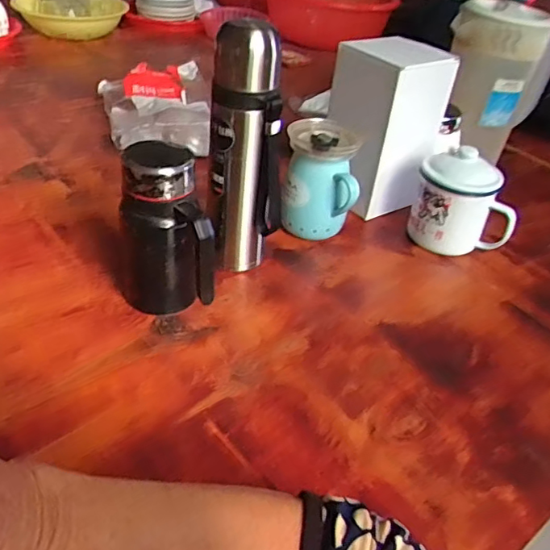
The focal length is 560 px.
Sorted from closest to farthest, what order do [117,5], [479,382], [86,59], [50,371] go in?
[50,371], [479,382], [86,59], [117,5]

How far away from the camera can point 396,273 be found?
67.4 cm

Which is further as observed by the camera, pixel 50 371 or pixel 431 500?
pixel 50 371

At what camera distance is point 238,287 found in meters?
0.601

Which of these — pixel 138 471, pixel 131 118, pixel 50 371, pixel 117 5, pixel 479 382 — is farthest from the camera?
pixel 117 5

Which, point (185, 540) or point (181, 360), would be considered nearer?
point (185, 540)

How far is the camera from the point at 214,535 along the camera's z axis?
0.256 meters

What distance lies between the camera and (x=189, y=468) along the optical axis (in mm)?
420

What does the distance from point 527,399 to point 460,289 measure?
0.176 metres

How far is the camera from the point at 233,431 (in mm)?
448

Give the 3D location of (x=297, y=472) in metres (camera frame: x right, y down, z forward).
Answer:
(0.018, 0.152, 0.429)

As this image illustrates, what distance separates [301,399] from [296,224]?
249mm

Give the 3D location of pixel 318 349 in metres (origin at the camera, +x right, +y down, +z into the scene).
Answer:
(0.042, 0.071, 0.527)

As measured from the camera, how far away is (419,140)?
2.391 feet

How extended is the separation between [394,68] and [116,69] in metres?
0.707

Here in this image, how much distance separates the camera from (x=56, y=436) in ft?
1.405

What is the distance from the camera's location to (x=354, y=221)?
713 millimetres

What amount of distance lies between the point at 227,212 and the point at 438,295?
0.275 m

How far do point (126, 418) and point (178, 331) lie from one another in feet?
0.357

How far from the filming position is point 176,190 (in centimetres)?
47.9

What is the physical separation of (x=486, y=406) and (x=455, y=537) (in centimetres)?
13.6

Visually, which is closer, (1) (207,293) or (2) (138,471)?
(2) (138,471)

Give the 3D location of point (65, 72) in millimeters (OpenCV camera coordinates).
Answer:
(-412, -398, 1097)
